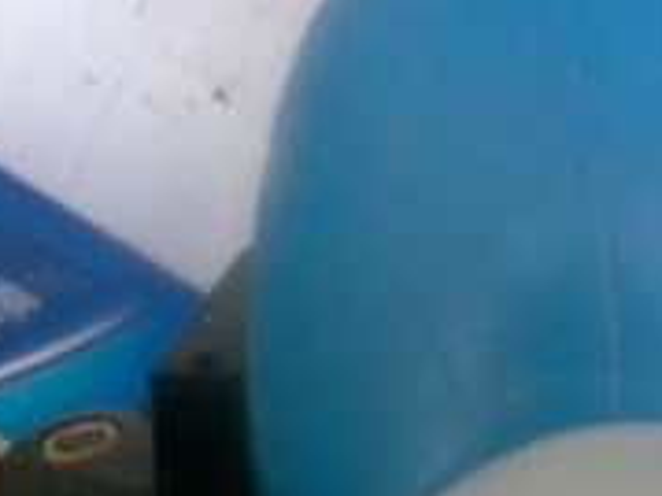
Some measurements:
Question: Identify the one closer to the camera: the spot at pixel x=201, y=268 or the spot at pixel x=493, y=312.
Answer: The spot at pixel x=493, y=312

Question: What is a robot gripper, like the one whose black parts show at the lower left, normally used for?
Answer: Grasping and holding objects

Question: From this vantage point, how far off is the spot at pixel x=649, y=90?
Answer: 0.066 meters

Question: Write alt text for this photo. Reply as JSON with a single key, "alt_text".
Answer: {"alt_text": "Blurry close-up of a smooth, rounded blue object beside black gripper parts, with a white surface behind."}

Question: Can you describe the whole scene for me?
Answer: A smooth, rounded blue object with a pale area at its bottom edge fills much of the right side of the view. Black parts, probably of the gripper, are at the lower left, in front of a flat item in dark and light blue. Behind them is a whitish surface with a few brownish marks.

